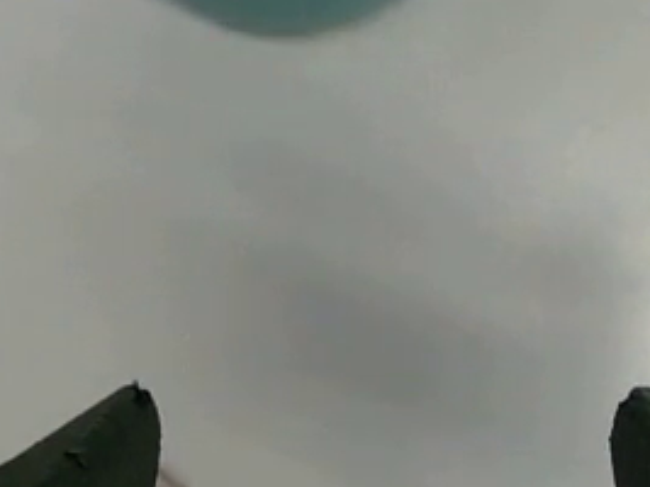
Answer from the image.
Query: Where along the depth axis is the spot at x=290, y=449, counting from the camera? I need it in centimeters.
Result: 39.9 cm
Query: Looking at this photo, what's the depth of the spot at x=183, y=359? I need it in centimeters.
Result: 41.2 cm
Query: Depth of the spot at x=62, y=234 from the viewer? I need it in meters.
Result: 0.428 m
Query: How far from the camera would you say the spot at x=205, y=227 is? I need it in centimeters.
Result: 41.1 cm
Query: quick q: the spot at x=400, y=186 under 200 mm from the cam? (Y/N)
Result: N
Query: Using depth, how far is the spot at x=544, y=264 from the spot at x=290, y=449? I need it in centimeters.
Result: 12.9 cm
